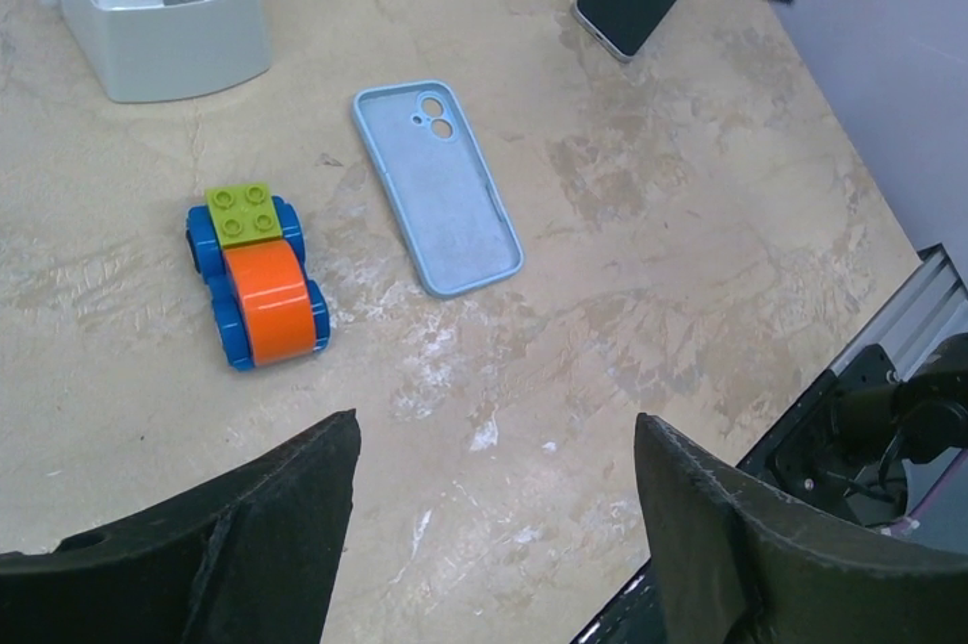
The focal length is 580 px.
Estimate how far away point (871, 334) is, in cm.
57.8
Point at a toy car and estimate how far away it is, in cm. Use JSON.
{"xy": [245, 233], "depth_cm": 30.6}
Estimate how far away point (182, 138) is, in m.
0.339
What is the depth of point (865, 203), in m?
0.636
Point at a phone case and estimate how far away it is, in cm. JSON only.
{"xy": [456, 226], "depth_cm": 40.2}
